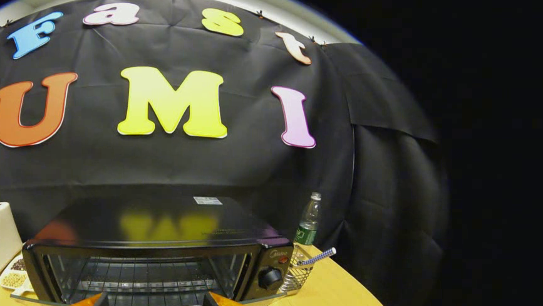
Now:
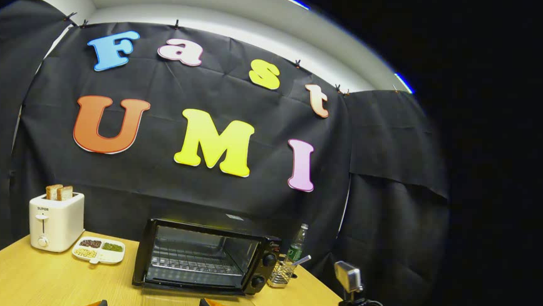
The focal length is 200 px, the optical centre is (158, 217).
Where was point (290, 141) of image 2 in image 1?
[274, 88]
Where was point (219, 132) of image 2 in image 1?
[174, 87]
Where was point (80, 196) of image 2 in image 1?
[1, 207]
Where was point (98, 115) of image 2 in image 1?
[19, 103]
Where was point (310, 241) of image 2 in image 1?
[321, 211]
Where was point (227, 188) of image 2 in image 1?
[200, 156]
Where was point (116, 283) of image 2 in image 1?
out of view
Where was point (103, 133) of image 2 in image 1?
[25, 121]
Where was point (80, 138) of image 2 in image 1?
[2, 134]
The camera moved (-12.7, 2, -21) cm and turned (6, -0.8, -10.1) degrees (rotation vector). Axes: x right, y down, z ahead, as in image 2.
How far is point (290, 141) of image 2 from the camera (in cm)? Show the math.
Match in image 1: (274, 88)
Lens distortion: too large to triangulate
Depth by eye ≈ 73.0 cm
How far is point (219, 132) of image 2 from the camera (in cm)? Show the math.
Match in image 1: (174, 87)
Lens distortion: too large to triangulate
Depth by eye ≈ 74.9 cm
